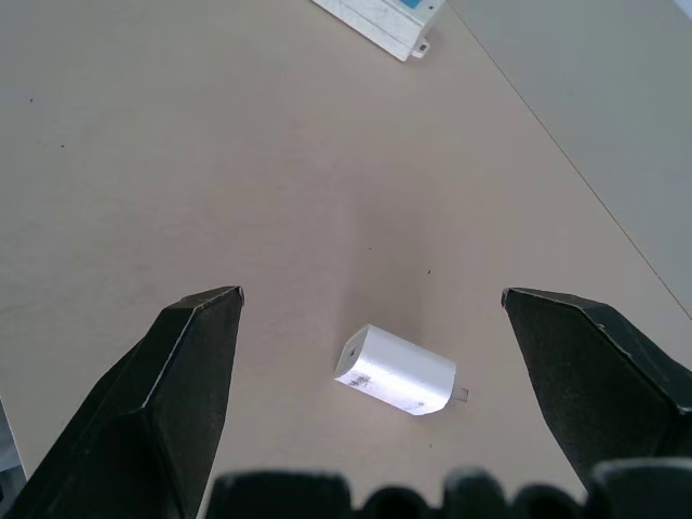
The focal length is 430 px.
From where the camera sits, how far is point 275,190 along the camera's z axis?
0.251 m

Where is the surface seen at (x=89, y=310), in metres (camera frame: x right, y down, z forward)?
(-0.114, 0.024, 0.192)

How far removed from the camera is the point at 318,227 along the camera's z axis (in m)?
0.251

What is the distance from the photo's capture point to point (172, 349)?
66 mm

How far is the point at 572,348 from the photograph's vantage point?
0.076 meters

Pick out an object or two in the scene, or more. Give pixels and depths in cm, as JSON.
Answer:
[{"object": "charger", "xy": [394, 371], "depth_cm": 19.4}]

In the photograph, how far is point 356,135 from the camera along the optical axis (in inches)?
11.46

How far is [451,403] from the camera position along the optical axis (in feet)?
0.740

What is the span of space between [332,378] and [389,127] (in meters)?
0.183

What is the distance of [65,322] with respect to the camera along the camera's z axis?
0.188 m

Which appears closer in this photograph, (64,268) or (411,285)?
(64,268)

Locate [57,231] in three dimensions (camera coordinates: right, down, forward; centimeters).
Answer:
(-13.5, -1.2, 20.2)

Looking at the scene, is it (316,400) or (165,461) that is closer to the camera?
(165,461)

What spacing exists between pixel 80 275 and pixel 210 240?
0.203ft

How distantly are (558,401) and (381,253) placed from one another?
180mm

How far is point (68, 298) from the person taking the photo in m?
0.192

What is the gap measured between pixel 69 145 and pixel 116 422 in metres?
0.214

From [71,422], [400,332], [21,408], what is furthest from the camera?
[400,332]
